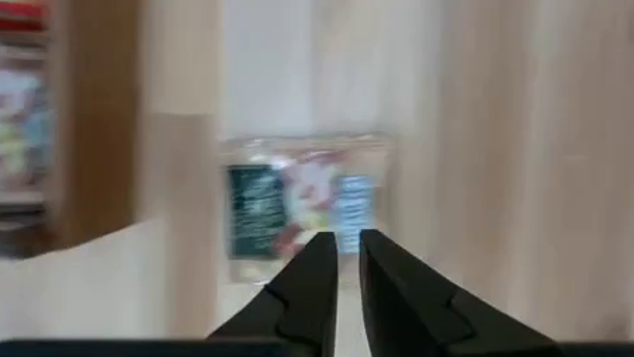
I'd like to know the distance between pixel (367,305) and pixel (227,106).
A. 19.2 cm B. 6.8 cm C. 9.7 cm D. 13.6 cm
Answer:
D
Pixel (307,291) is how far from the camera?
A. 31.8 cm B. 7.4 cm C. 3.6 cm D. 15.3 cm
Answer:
B
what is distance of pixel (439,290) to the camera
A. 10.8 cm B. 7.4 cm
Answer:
B
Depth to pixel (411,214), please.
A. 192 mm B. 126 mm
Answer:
A
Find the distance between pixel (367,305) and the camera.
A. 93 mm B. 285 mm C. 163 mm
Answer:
A
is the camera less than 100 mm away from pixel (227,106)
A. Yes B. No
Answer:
B
